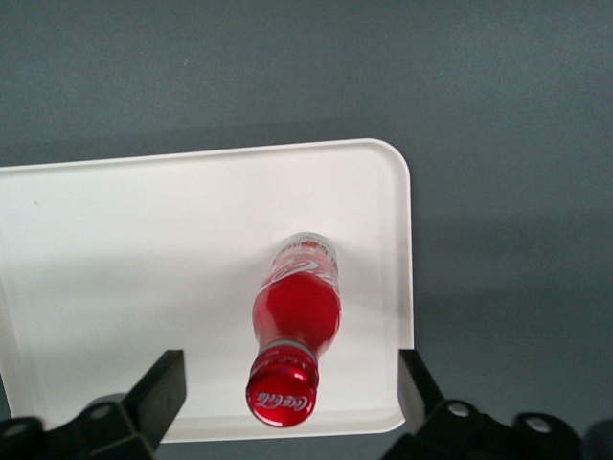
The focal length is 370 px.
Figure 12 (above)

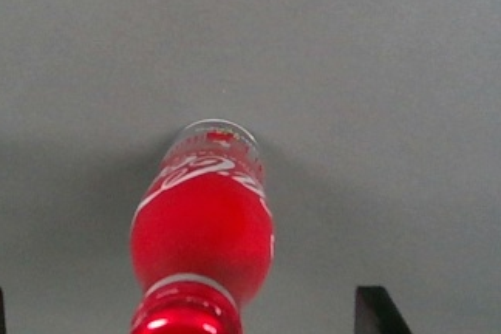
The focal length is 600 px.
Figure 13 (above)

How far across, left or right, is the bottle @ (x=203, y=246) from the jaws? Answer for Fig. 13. 0.7 centimetres to the right.
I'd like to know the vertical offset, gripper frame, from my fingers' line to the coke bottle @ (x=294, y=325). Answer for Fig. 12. 0.4 centimetres up.
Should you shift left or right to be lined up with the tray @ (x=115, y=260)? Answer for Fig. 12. Left.
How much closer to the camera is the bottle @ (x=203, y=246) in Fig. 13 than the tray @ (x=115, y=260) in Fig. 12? 13.3 centimetres.
